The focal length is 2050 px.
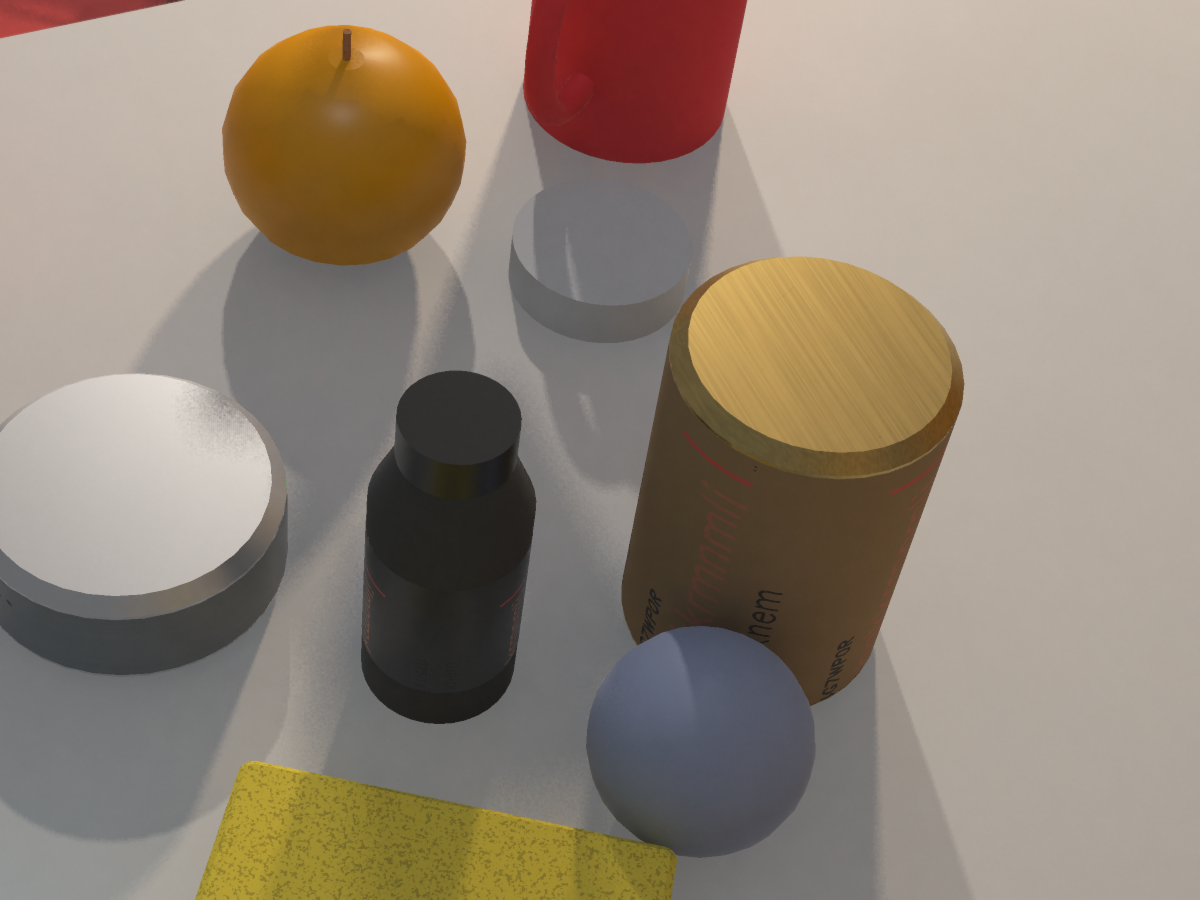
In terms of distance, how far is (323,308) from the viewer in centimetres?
64.9

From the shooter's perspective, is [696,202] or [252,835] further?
[696,202]

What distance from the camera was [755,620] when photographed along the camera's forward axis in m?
0.531

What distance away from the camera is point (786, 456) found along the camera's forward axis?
19.11 inches

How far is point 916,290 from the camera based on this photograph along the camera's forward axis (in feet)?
2.244

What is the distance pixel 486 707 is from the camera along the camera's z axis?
55.7cm

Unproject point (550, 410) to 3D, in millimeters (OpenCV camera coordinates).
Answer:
(-15, -12, 631)

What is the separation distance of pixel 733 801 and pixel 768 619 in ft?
0.174

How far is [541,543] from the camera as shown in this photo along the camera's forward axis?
0.598 m

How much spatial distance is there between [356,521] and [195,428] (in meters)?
0.057

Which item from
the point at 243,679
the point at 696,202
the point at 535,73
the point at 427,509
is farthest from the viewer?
the point at 696,202

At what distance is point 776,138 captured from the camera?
72.6 cm

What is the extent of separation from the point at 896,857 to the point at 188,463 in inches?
8.55

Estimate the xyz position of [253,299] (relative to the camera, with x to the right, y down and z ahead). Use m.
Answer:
(-0.109, -0.047, 0.648)

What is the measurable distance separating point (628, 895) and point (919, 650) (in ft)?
0.437

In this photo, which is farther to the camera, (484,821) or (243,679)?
(243,679)

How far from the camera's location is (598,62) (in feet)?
2.229
